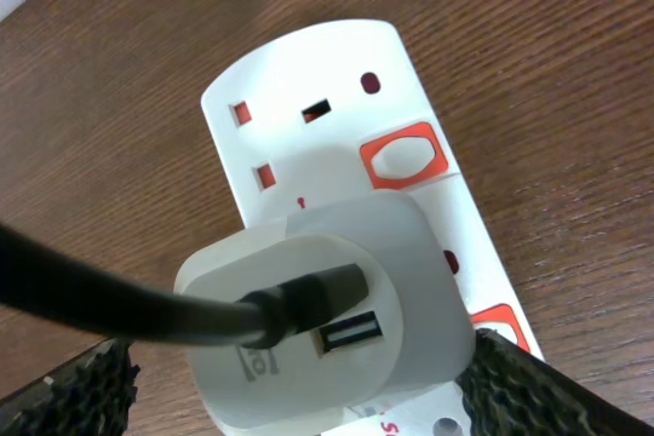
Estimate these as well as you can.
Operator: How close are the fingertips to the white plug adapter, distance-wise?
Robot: approximately 1.2 cm
